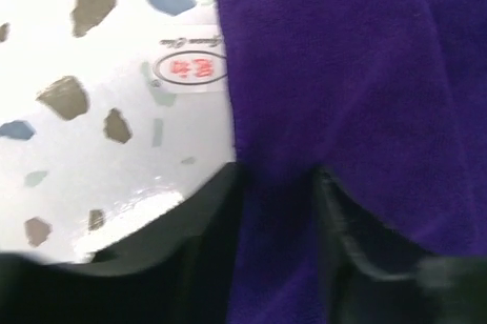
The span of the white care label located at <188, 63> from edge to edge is 0.025 m.
